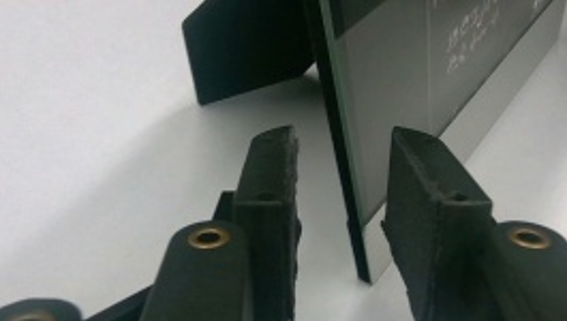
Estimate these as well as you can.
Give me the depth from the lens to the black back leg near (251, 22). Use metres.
0.182 metres.
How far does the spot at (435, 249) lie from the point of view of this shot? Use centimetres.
7.6 centimetres.
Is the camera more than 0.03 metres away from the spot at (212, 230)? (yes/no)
Yes.
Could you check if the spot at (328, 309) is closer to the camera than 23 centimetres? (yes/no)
Yes.
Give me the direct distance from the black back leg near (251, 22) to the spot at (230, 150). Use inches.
2.0 inches.
